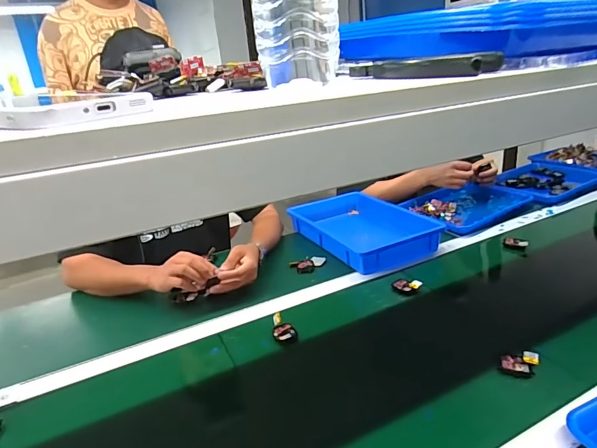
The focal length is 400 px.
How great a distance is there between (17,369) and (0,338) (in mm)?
70

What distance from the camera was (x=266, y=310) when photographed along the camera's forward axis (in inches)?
29.49

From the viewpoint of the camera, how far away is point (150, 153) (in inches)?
8.19

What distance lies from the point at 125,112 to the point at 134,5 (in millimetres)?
1366

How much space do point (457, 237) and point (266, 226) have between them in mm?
474

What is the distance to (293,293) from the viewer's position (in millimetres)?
801

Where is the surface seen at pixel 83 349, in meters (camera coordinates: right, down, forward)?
(-0.476, 0.277, 0.887)

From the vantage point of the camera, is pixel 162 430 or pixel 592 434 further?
pixel 162 430

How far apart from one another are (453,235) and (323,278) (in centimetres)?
36.9

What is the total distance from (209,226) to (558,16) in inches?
34.79

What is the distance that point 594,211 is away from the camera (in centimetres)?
176.6

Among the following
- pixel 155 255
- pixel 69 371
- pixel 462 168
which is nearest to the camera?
pixel 69 371

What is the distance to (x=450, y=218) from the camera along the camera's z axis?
108.3 centimetres

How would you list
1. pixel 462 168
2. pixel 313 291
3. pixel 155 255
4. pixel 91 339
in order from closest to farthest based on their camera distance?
pixel 313 291, pixel 91 339, pixel 155 255, pixel 462 168

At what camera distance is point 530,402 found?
534 mm

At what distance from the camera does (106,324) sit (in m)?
0.902

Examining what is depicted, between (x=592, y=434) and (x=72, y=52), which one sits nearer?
(x=592, y=434)

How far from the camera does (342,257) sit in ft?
2.957

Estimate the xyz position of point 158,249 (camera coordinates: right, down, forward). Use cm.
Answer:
(-35.2, 6.4, 100.6)

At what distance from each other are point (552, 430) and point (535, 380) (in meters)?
0.085

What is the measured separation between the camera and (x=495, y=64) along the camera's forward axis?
1.042 ft

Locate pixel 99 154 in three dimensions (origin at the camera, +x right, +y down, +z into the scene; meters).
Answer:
(-0.098, -0.034, 0.198)
